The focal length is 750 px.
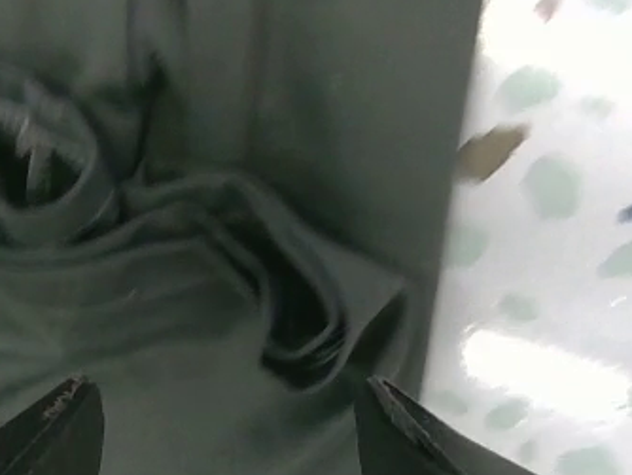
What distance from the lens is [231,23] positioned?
21.1 centimetres

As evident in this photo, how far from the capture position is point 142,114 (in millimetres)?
213

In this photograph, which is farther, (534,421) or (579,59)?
(534,421)

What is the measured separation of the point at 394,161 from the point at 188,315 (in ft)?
0.245

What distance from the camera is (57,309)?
22.2 centimetres

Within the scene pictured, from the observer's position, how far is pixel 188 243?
20.9cm

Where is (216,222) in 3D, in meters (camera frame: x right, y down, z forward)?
(-0.027, -0.004, 0.204)

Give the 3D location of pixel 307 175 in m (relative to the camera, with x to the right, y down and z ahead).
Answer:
(-0.003, -0.017, 0.215)

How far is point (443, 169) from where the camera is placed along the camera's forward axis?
21.7cm

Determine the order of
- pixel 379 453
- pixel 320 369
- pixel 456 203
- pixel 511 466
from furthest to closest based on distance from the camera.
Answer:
pixel 456 203, pixel 320 369, pixel 379 453, pixel 511 466

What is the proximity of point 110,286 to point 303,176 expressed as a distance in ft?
0.216

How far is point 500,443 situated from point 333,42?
5.10 inches

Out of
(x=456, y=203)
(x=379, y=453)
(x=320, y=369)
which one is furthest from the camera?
(x=456, y=203)

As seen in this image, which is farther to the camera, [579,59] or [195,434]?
[195,434]

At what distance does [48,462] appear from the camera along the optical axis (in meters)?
0.100

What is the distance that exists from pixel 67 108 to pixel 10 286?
5.9 cm

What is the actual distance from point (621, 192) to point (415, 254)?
5.7 cm

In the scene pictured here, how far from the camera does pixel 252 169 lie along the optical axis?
0.699ft

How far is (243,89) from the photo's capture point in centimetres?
21.2

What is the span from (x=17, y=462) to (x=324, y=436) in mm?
144

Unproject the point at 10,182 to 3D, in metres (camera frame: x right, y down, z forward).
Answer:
(-0.091, -0.017, 0.216)

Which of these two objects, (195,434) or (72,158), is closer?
(72,158)

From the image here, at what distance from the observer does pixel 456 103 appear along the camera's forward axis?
8.43 inches
